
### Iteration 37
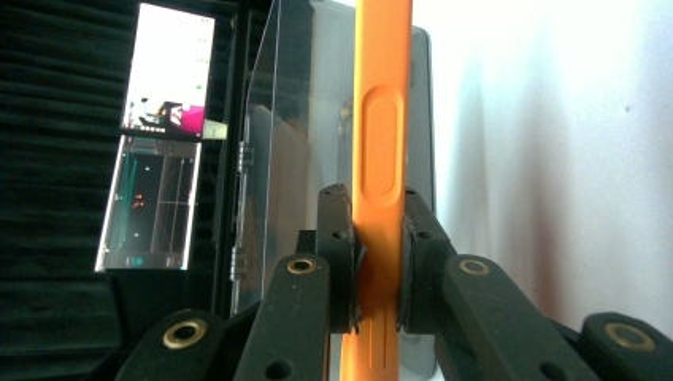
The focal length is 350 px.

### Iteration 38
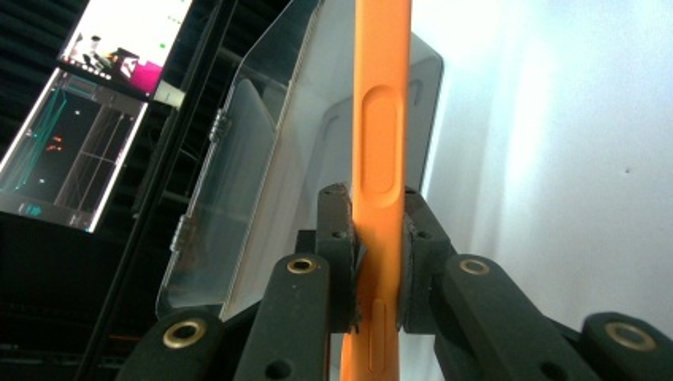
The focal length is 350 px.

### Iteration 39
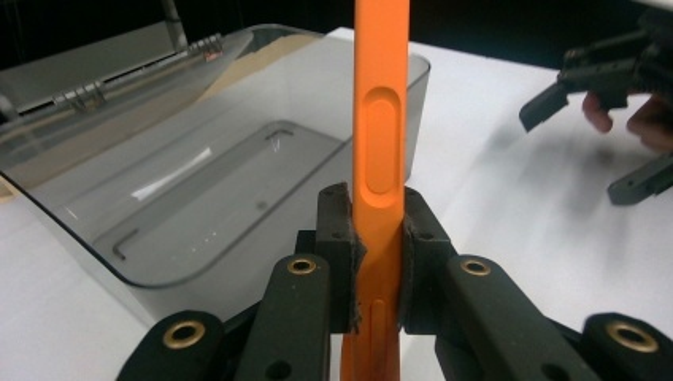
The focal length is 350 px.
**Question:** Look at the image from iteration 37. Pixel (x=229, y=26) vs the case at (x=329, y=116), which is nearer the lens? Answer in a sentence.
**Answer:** That's the case at (x=329, y=116).

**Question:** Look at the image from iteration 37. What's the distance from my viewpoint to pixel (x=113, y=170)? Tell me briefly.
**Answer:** 1.707 metres or so.

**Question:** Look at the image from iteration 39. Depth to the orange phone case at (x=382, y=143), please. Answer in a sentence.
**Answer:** The depth is 0.084 metres.

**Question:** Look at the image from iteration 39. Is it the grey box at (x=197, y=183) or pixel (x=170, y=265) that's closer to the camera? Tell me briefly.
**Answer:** Pixel (x=170, y=265).

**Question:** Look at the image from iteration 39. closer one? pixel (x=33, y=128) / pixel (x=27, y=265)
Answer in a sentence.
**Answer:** Pixel (x=33, y=128) is closer to the camera.

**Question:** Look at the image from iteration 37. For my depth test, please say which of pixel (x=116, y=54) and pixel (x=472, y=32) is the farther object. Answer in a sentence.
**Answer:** I'd go with pixel (x=116, y=54).

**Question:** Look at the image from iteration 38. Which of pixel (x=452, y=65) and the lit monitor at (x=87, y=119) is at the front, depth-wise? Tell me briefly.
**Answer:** pixel (x=452, y=65)

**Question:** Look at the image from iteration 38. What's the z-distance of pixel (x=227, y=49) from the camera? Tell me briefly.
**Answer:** Depth: 1.731 metres.

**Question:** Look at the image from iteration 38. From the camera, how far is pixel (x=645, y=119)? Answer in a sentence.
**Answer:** I'd say 0.131 metres.

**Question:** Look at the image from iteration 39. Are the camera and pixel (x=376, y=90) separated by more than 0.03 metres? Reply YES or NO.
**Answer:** YES

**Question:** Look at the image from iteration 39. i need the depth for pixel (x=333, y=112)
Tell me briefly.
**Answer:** Looks like 0.334 metres.

